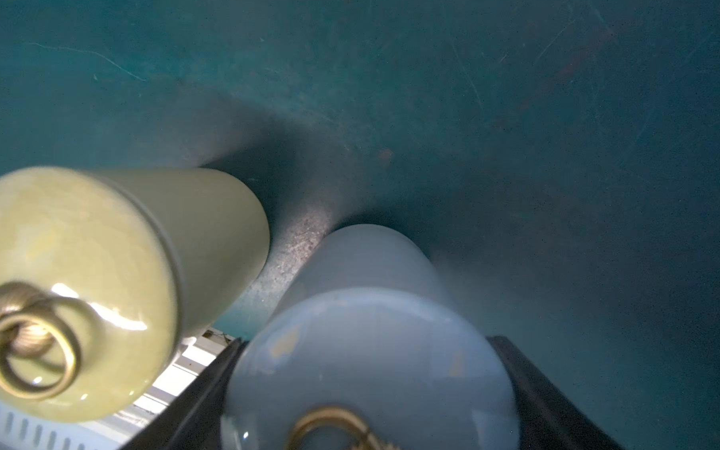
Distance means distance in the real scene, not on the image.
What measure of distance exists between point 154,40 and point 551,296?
291 mm

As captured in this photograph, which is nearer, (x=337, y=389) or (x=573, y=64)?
(x=337, y=389)

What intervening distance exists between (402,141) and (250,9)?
11.6 cm

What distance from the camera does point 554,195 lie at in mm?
167

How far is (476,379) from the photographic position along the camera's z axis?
68 millimetres

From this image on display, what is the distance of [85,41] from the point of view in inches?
6.16

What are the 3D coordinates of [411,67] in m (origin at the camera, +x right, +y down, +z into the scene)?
(0.031, -0.088, 0.156)

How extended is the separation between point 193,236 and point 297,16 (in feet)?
0.433

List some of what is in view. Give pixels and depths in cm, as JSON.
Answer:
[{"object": "pale blue tea canister", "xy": [372, 345], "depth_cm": 6.4}]

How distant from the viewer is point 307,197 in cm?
17.0

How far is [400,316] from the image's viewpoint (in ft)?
0.216

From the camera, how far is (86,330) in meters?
0.078

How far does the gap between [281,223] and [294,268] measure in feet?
0.097

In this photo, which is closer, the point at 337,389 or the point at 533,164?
the point at 337,389

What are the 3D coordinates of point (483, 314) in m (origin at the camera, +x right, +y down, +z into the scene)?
(0.082, 0.055, 0.181)

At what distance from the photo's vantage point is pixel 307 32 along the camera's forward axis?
153mm

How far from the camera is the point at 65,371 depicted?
0.075m

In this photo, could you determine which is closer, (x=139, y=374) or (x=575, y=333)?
(x=139, y=374)
